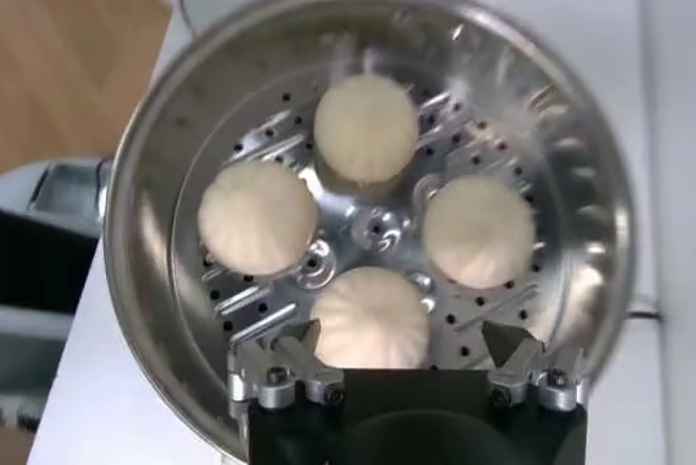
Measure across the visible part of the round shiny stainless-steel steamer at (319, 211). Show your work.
Actual size ≈ 29.3 cm
Endpoints: (108, 261), (613, 143)
Size in pixels = √((613 − 108)² + (261 − 143)²) = 519 px
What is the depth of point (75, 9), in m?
1.365
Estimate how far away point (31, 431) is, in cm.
88.8
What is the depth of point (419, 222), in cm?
31.4
